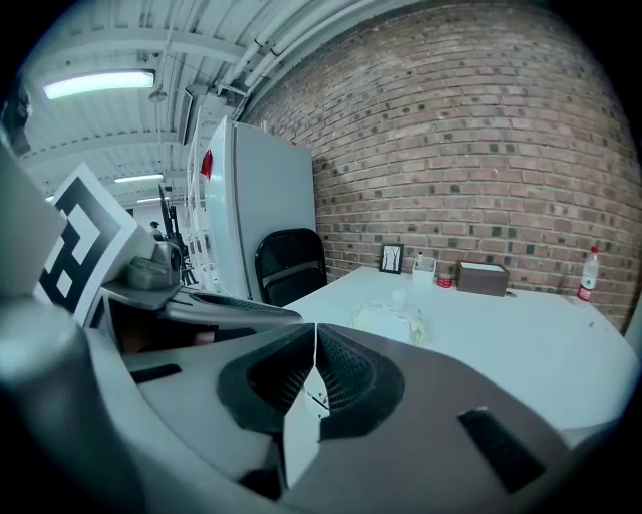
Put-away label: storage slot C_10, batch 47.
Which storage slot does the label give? The label gives storage slot C_10.
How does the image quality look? Wide-angle distortion with dark corners, slightly soft
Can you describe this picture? A gripper's jaws are in front of a white table with a few small items on it, beside a brick wall, a black chair and a tall white cabinet-like unit.
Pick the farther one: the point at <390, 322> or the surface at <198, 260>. Farther: the surface at <198, 260>
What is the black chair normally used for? It is used for sitting on.
